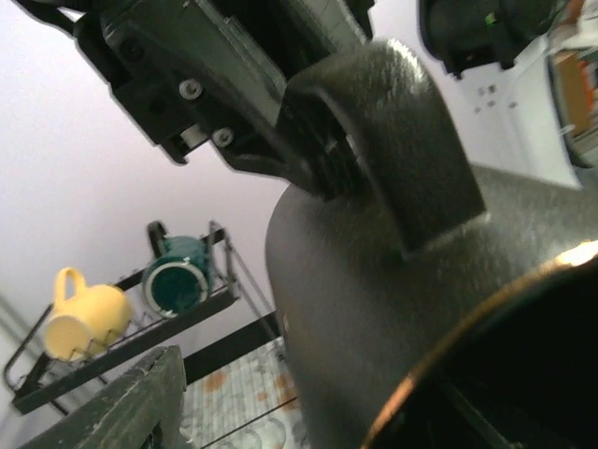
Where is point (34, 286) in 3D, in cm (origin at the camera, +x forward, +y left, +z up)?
(66.7, 45.3, -10.6)

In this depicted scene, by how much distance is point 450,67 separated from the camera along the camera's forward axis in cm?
37.7

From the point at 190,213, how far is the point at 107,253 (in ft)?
0.510

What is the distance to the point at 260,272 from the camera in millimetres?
747

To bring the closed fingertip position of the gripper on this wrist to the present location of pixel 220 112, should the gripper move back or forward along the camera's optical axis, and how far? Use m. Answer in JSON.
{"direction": "forward", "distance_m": 0.040}

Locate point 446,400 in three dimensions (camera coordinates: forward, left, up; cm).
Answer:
(6.7, -2.4, -2.9)

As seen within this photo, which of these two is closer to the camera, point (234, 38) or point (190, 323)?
point (234, 38)

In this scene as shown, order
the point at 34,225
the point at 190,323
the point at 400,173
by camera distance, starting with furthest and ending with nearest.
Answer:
the point at 34,225
the point at 190,323
the point at 400,173

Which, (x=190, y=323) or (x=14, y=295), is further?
(x=14, y=295)

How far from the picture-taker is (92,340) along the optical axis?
0.457 metres

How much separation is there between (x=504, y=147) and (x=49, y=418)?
0.788 m

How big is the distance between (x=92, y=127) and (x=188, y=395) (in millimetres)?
471

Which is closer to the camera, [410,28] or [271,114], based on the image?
[271,114]

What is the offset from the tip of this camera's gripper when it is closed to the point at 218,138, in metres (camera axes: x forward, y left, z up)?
(0.047, 0.027, 0.065)

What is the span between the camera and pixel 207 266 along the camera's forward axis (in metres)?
0.487

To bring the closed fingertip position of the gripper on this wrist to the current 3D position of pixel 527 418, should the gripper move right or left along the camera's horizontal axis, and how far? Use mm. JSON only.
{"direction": "right", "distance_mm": 36}

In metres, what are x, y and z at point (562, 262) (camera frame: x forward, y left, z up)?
(0.052, -0.033, -0.005)

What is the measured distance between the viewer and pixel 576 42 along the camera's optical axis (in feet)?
4.258

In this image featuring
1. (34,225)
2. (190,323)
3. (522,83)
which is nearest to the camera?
(522,83)

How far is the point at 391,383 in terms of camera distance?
0.186 feet

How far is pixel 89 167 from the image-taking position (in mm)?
629

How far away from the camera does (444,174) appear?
6.4 centimetres

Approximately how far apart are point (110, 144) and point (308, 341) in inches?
25.12

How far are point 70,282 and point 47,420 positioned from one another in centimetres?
26.5

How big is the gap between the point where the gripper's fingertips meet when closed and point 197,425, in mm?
616

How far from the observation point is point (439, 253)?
2.54 inches

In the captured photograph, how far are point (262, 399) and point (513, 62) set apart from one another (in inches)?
21.05
